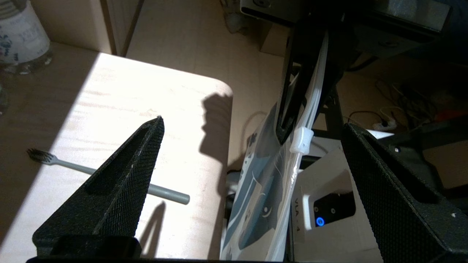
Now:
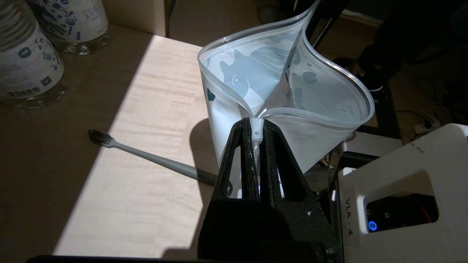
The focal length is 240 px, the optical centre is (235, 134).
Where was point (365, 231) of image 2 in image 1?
[308, 228]
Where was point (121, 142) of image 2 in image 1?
[63, 159]
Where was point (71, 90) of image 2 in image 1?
[11, 109]
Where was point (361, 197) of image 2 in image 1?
[306, 196]
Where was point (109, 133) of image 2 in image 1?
[50, 151]
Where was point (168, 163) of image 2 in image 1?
hidden
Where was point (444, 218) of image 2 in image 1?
[358, 211]
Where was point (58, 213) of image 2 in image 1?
out of view
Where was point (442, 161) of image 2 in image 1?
hidden
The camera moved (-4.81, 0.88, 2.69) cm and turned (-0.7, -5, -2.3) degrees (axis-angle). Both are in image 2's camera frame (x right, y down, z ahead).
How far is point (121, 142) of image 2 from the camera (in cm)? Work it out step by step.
Match in image 1: (63, 159)
Lens distortion: small
Without the rotation = (63, 159) rotated by (0.7, 5, 2.3) degrees = (92, 149)
Shift in x = 92 - 121 = -29 px
Pixels from centre = 92 - 235 = -143 px
Depth = (focal length · move right - pixels from centre · move ahead) / shift = (240 · (-4.81) - (-143) · 2.69) / (-29) = (-1154.4 - (-384.67)) / (-29) = -769.73 / (-29) = 26.5 cm
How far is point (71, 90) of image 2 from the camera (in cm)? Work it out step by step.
Match in image 1: (11, 109)
Lens distortion: small
Without the rotation = (11, 109) rotated by (0.7, 5, 2.3) degrees = (48, 100)
Shift in x = 48 - 71 = -23 px
Pixels from centre = 48 - 235 = -187 px
Depth = (focal length · move right - pixels from centre · move ahead) / shift = (240 · (-4.81) - (-187) · 2.69) / (-23) = (-1154.4 - (-503.03)) / (-23) = -651.37 / (-23) = 28.3 cm
